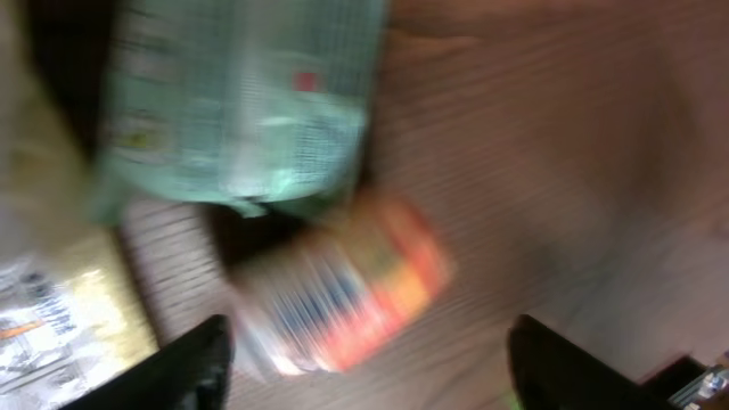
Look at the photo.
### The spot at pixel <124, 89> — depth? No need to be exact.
around 3 inches

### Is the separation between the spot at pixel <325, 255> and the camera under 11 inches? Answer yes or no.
yes

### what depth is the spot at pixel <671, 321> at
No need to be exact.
around 14 inches

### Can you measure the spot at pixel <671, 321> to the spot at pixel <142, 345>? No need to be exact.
around 17 inches

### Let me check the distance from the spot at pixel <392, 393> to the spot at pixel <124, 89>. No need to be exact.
around 8 inches

